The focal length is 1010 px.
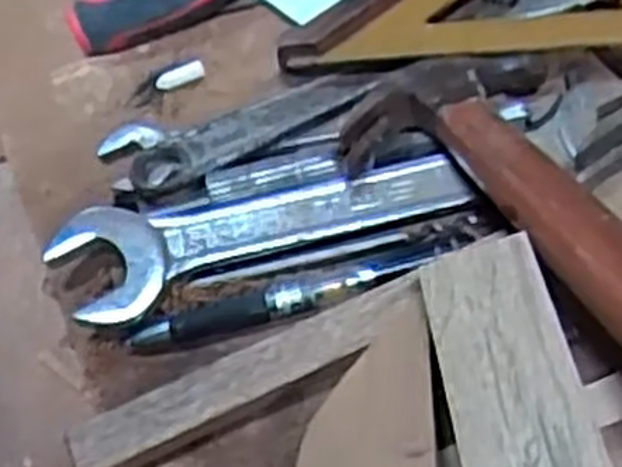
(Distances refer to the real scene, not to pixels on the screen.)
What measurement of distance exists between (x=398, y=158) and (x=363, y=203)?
2.6cm

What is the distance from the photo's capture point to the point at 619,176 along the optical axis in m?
0.384

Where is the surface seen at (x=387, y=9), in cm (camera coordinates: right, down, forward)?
(3.4, -9.9, 44.3)

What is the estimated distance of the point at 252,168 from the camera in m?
0.423

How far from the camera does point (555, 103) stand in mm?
426

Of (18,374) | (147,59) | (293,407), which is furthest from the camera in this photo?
(18,374)

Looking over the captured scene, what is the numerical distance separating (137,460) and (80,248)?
0.309 ft

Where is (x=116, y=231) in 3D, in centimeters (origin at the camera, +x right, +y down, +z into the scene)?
(-7.8, -0.1, 41.6)

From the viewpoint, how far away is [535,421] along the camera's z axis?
0.290 m

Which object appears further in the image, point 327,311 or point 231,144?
point 231,144

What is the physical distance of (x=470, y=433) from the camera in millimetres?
298

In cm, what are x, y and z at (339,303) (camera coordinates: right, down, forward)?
(1.1, 2.6, 38.4)

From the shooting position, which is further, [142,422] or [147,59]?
[147,59]

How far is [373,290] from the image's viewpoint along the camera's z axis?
0.382 m

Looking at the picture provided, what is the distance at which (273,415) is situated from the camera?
37.3 cm

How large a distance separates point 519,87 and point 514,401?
0.179 m

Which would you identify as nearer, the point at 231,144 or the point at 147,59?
the point at 231,144

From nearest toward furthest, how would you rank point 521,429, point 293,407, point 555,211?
point 521,429 → point 555,211 → point 293,407

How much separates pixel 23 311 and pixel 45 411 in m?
0.142

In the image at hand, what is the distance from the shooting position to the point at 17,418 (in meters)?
1.171

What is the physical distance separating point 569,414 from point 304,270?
146mm

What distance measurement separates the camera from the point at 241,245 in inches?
16.03

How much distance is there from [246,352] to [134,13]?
7.42 inches
